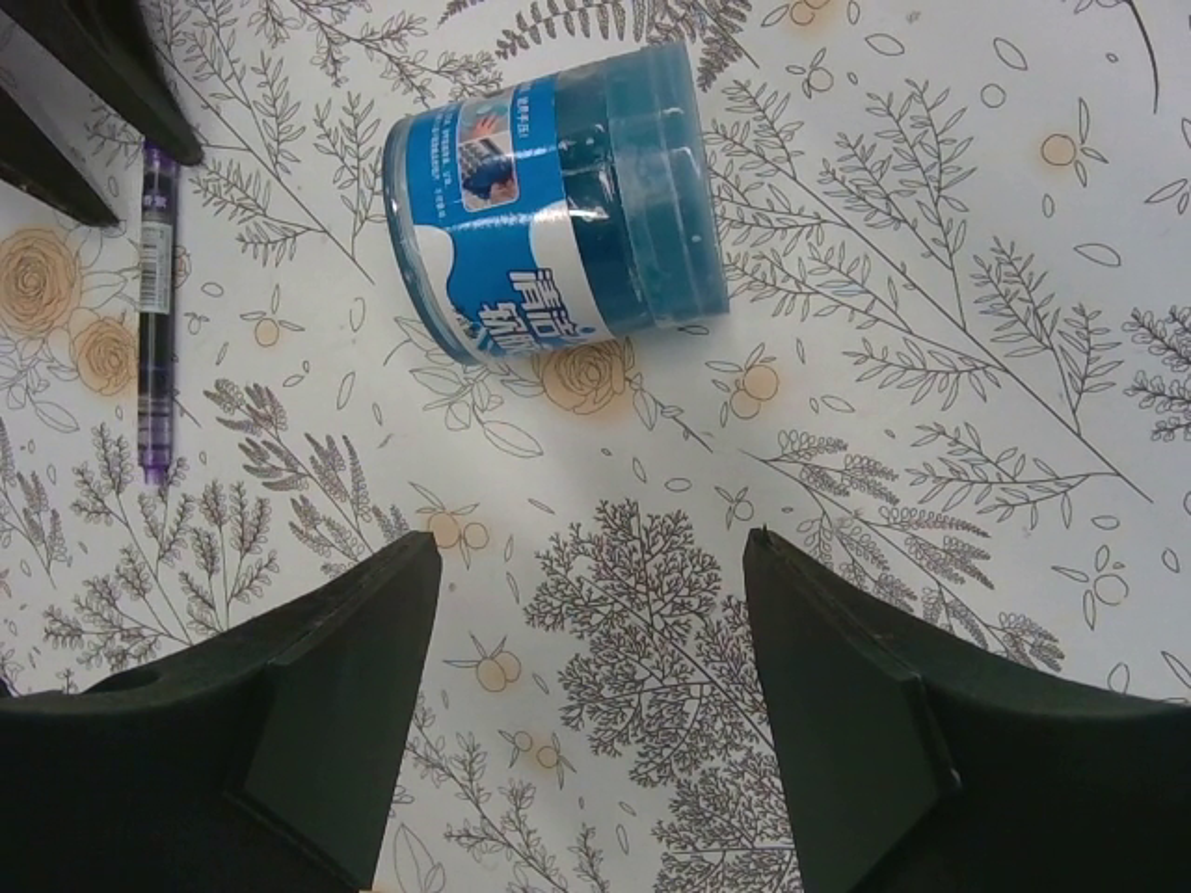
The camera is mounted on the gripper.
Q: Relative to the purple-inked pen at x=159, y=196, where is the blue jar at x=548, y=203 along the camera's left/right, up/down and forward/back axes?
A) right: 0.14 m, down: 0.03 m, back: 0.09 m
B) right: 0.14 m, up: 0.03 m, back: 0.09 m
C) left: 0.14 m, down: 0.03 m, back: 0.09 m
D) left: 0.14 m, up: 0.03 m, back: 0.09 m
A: A
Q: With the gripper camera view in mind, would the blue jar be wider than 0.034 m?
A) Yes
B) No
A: A
